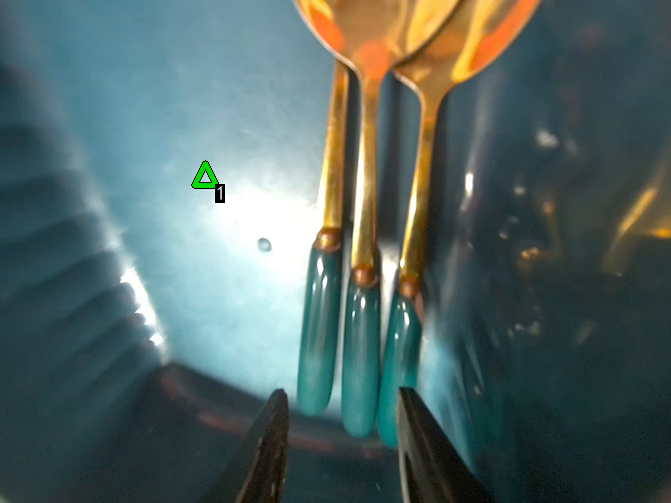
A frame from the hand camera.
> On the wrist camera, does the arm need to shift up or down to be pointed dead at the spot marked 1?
Up, in the camera frame.
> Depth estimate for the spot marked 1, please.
The spot marked 1 sits about 9.6 centimetres away.
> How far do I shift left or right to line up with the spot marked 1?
For the spot marked 1: 4.7 centimetres to the left.
